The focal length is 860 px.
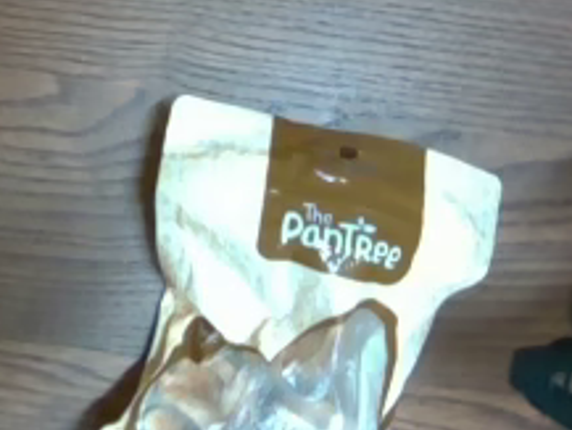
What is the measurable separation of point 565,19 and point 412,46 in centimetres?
7.4

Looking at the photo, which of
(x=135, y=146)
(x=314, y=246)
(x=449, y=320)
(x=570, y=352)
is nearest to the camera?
(x=570, y=352)

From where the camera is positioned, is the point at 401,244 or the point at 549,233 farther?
the point at 549,233

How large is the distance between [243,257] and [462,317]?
0.12 m

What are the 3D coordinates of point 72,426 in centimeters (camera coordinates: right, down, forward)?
(-9.8, 9.8, 38.5)

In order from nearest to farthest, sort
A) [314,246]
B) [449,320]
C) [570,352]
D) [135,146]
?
[570,352] < [314,246] < [135,146] < [449,320]

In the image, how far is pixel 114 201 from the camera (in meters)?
0.39

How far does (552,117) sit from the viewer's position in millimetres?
438

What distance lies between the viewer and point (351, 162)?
377 mm

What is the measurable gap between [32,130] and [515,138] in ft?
0.74

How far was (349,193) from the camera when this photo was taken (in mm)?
371

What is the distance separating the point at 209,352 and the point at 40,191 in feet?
0.34

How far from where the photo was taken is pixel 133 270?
0.39 m

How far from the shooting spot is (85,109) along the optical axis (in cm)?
38.3

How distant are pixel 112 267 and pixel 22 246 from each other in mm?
42

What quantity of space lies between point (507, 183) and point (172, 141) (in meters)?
0.16

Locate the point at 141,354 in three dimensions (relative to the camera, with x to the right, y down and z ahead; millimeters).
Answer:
(-67, 65, 392)

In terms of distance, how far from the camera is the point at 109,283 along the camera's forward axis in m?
0.39

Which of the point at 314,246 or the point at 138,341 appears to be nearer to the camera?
the point at 314,246

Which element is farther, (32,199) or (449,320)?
(449,320)

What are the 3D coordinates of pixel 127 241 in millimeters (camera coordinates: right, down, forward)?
(-73, 12, 389)

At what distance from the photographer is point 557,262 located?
0.44 metres

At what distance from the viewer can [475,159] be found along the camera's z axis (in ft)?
1.41
